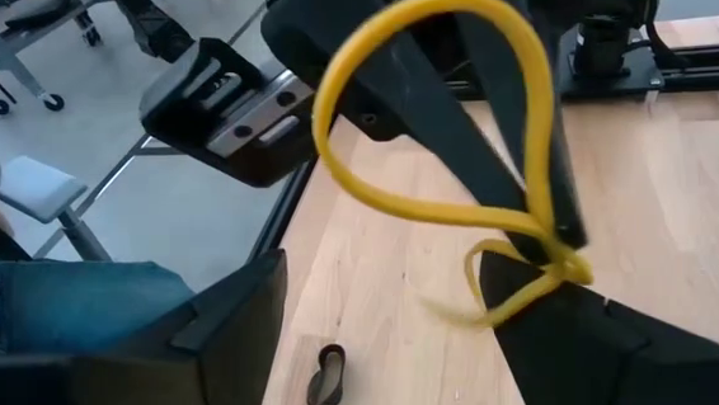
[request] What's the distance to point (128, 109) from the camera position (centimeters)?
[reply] Roughly 264.6 centimeters from the viewpoint.
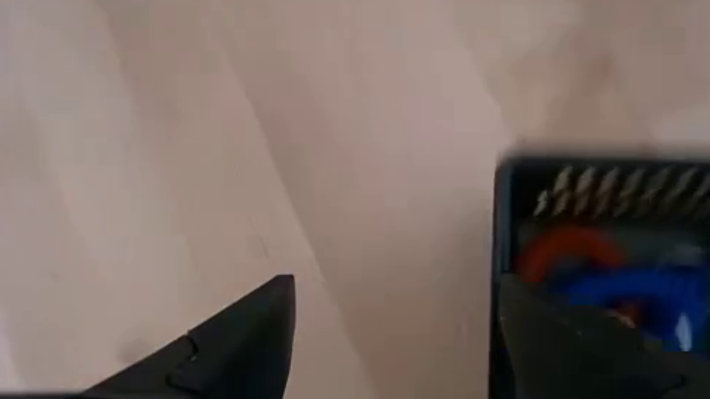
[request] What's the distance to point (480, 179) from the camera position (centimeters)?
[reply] Roughly 19.2 centimeters from the viewpoint.
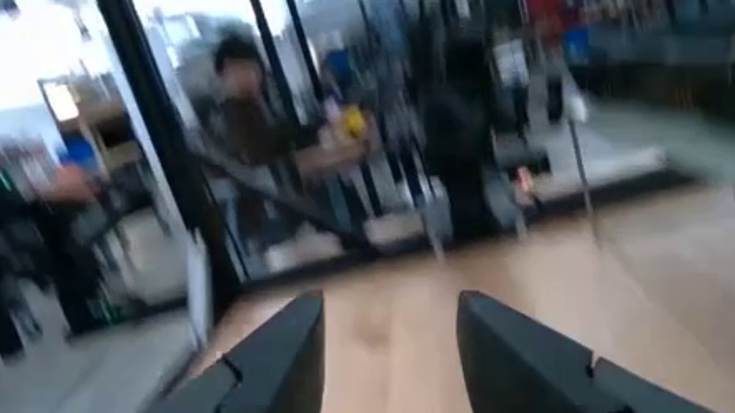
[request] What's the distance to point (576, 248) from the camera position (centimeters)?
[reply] Roughly 60.4 centimeters from the viewpoint.
